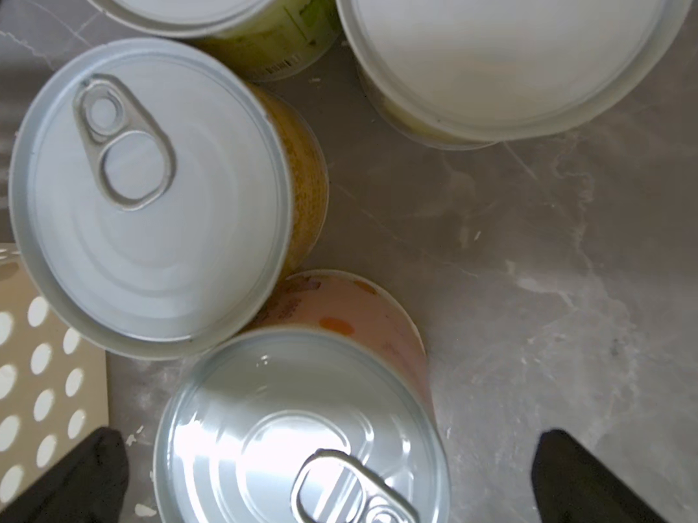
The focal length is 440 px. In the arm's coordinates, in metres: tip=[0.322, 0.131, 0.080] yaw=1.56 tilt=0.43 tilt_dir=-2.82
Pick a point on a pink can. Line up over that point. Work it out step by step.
Pink can: at (302, 485)
Where the gripper would land: (331, 418)
Offset right in the picture ~ -0.007 m
Offset up in the picture ~ -0.016 m
Picture right, in the arm's axes = (cos(yaw), sin(yaw)) = (cos(1.56), sin(1.56)) = (0.011, 1.000)
Picture up, in the arm's axes = (-sin(yaw), cos(yaw)) = (-1.000, 0.011)
Move = offset right * picture right + offset up * picture up = -0.007 * (0.011, 1.000) + (-0.016) * (-1.000, 0.011) = (0.016, -0.007) m
Goal = tip + move = (0.322, 0.131) + (0.016, -0.007) = (0.338, 0.124) m
Length of the move = sqrt(0.016**2 + (-0.007)**2) = 0.017 m
Lined up to begin with (within 0.02 m)? 0.017 < 0.02, so yes
